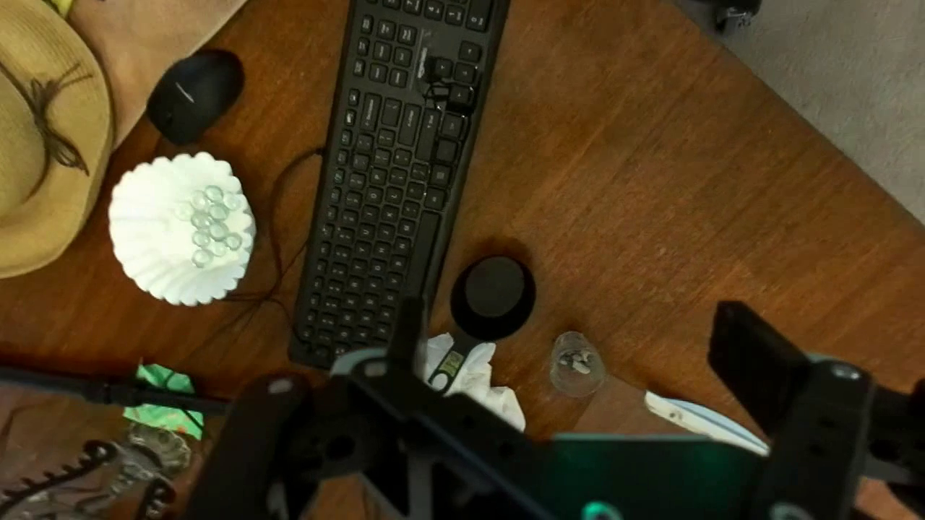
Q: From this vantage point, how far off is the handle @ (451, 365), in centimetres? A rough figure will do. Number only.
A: 53
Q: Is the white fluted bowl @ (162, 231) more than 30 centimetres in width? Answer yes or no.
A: No.
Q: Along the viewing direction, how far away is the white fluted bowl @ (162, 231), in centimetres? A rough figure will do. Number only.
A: 55
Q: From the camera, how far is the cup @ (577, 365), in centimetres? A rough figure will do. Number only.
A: 52
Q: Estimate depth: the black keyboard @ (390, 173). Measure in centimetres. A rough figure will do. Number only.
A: 51
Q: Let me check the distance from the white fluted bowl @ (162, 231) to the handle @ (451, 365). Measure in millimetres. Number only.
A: 331
